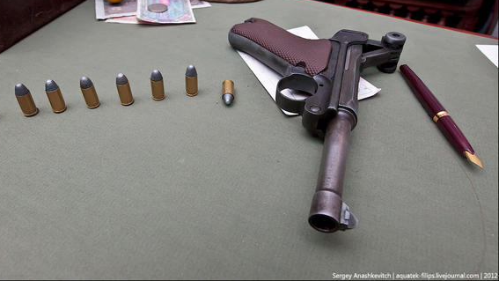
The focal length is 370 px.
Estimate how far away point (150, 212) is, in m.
0.24
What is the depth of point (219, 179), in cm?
26.4
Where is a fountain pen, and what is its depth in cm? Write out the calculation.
Position in the image: (439, 115)
Endpoints: (401, 65), (480, 167)
Apparent span = sqrt((480 - 401)^2 + (167 - 65)^2) = 129 px
True span: about 10.9 cm
Distance = focal length * true span / apparent span = 370 * 10.9 / 129 = 31.3 cm
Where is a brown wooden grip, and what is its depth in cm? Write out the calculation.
Position in the image: (287, 45)
Endpoints: (237, 24), (327, 62)
Apparent span = sqrt((327 - 237)^2 + (62 - 24)^2) = 98 px
True span: about 9.3 cm
Distance = focal length * true span / apparent span = 370 * 9.3 / 98 = 35.1 cm
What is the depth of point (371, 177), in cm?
26.7
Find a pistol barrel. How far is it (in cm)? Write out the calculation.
Position in the image: (333, 178)
Endpoints: (327, 232), (340, 109)
Apparent span = sqrt((340 - 327)^2 + (232 - 109)^2) = 124 px
True span: about 7.6 cm
Distance = focal length * true span / apparent span = 370 * 7.6 / 124 = 22.7 cm
